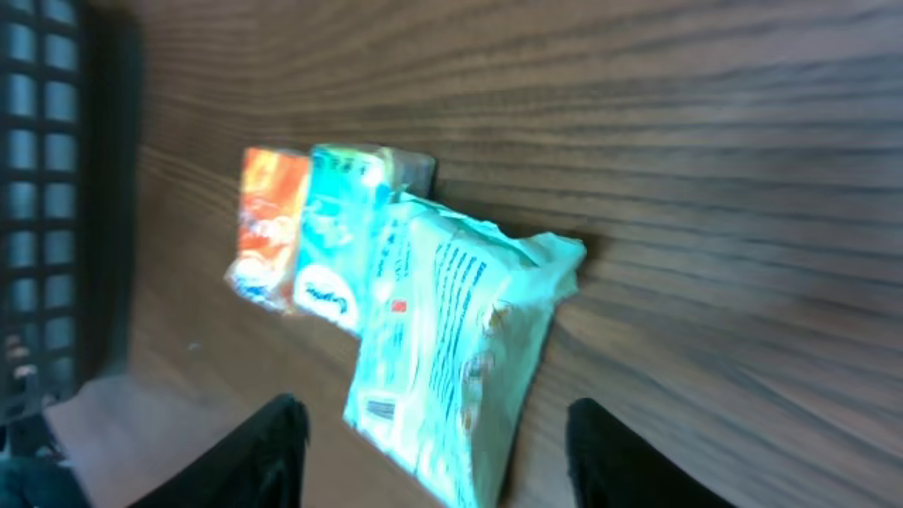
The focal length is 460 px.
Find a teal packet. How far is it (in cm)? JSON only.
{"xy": [469, 284], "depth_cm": 13.2}
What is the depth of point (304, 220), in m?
0.19
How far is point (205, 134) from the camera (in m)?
0.31
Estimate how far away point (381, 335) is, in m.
0.17
